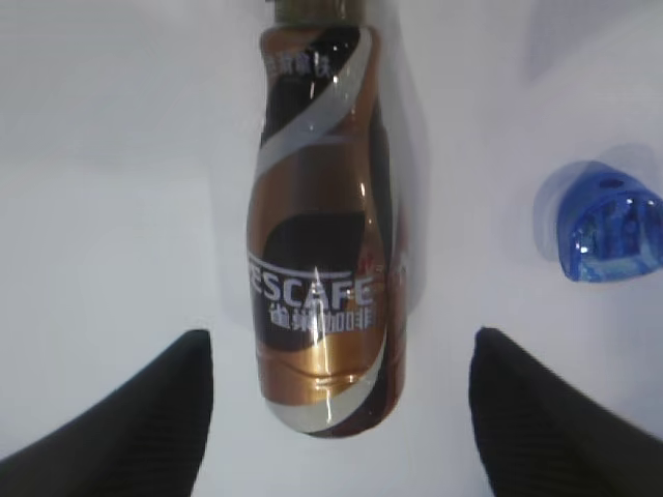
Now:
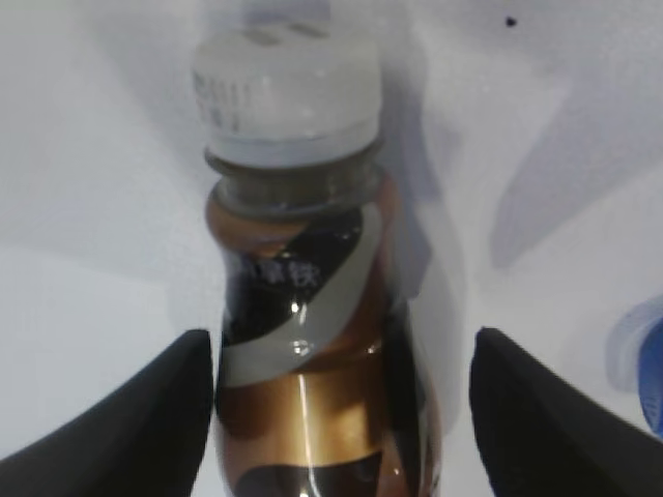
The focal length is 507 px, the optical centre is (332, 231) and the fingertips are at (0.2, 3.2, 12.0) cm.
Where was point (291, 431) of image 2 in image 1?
[308, 187]
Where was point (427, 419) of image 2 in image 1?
[398, 210]
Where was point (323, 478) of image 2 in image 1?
[326, 225]
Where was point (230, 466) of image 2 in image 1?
[262, 229]
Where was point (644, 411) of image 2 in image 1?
[562, 265]
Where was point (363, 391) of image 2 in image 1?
[355, 163]
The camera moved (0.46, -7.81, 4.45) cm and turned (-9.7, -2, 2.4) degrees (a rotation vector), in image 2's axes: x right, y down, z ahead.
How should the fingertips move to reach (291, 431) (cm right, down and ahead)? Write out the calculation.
Same point in image 1: (308, 187)
Lens distortion: small
With the camera's turn undone = (308, 187) rotated by (9.7, 2, -2.4) degrees = (322, 99)
Disparity in y = 99 - 431 = -332 px
Pixels from centre = 99 - 231 = -132 px
Depth = (focal length * move down - pixels from centre * move ahead) / disparity = (507 * (-7.81) - (-132) * 4.45) / (-332) = (-3959.67 - (-587.4)) / (-332) = -3372.27 / (-332) = 10.2 cm
Right of the camera = (x - centre x) * depth / focal length = (291 - 332) * 10.2 / 507 = -0.8 cm
Down from the camera = (y - centre y) * depth / focal length = (431 - 231) * 10.2 / 507 = 4.0 cm
From the fingertips = (right, down, depth) - fingertips = (-0.8, 4.0, 10.2) - (0.2, 3.2, 12.0) = (-1.0, 0.8, -1.8) cm
Between the fingers? yes
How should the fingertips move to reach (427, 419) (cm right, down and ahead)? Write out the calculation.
Same point in image 1: (398, 210)
Lens distortion: small
With the camera's turn undone = (398, 210) rotated by (9.7, 2, -2.4) degrees = (415, 119)
Disparity in y = 119 - 419 = -300 px
Pixels from centre = 119 - 231 = -112 px
Depth = (focal length * move down - pixels from centre * move ahead) / disparity = (507 * (-7.81) - (-112) * 4.45) / (-300) = (-3959.67 - (-498.4)) / (-300) = -3461.27 / (-300) = 11.5 cm
Right of the camera = (x - centre x) * depth / focal length = (427 - 332) * 11.5 / 507 = 2.2 cm
Down from the camera = (y - centre y) * depth / focal length = (419 - 231) * 11.5 / 507 = 4.3 cm
From the fingertips = (right, down, depth) - fingertips = (2.2, 4.3, 11.5) - (0.2, 3.2, 12.0) = (2.0, 1.1, -0.5) cm
Between the fingers? yes
